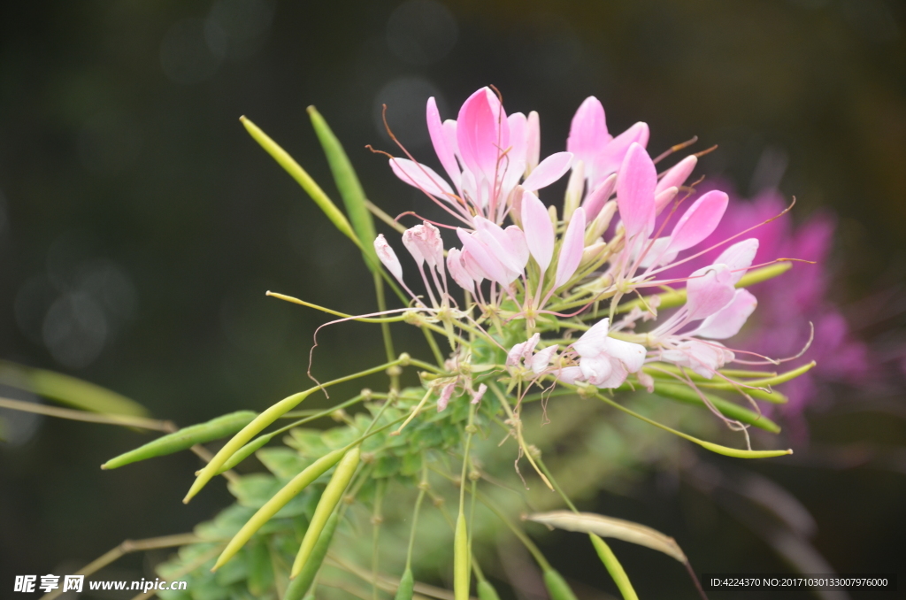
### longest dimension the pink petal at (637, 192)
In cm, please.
2.7

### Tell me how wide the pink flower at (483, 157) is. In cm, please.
5.7

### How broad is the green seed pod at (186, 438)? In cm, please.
0.6

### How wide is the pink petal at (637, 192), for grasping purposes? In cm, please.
1.1

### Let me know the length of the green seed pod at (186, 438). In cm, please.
4.8

